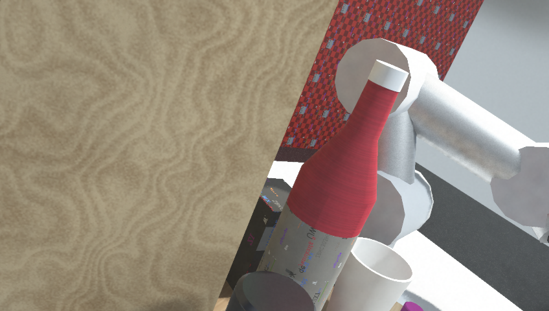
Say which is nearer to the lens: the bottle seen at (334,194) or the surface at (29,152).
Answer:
The surface at (29,152)
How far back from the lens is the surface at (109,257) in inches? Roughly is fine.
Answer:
Approx. 15 inches
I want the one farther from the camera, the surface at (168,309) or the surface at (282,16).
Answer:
The surface at (168,309)
